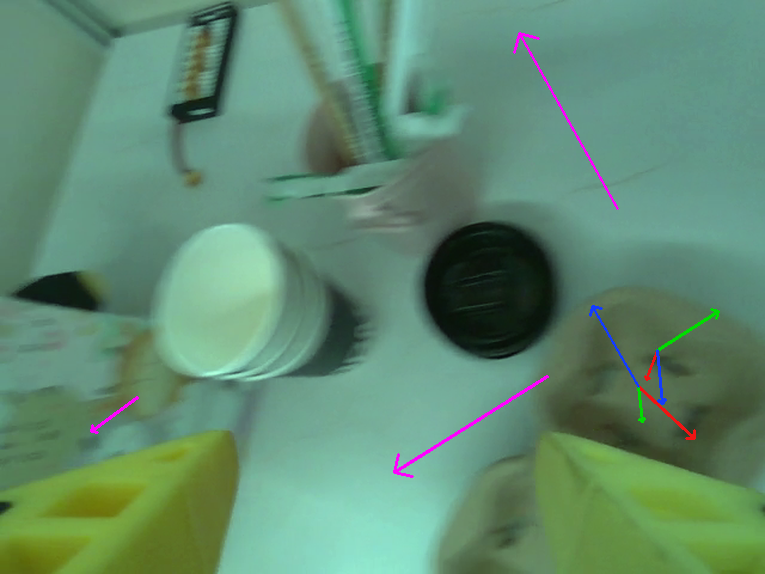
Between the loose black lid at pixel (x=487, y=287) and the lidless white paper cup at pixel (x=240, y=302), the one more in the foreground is the lidless white paper cup.
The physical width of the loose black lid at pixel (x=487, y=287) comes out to 0.09 m.
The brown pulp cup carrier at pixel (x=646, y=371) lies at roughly 0.27 m from the camera.
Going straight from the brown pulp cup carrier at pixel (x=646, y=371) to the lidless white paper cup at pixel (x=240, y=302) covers 0.24 m.
